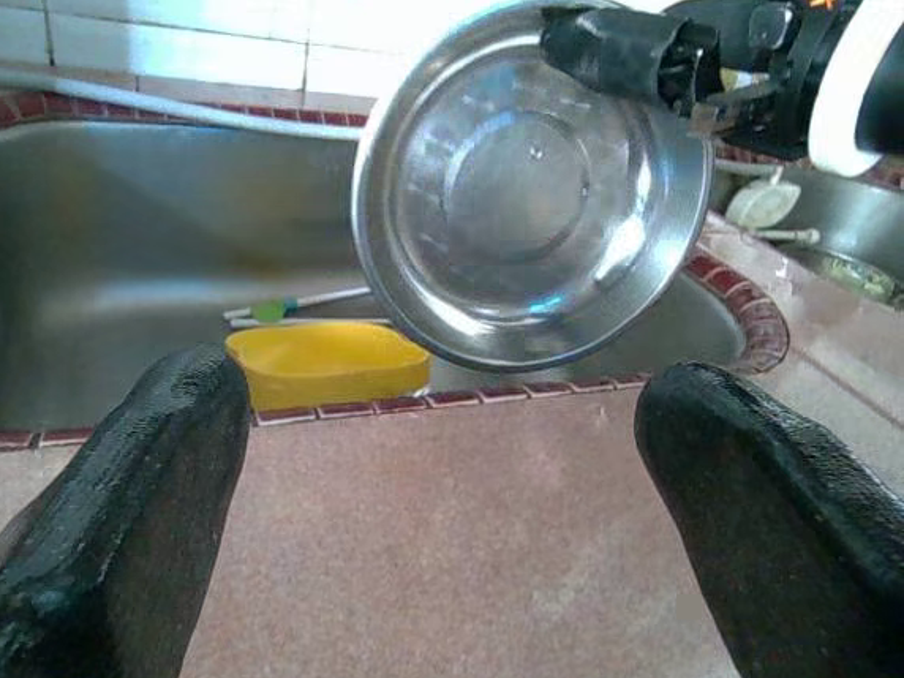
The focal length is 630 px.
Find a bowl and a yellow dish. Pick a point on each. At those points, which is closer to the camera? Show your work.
Bowl: pixel (530, 206), depth: about 32.0 cm
Yellow dish: pixel (320, 364), depth: about 38.8 cm
Compare the depths: 32.0 < 38.8
Closer: bowl
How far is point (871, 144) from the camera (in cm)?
20.4
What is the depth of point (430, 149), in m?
0.296
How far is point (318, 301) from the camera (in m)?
0.524
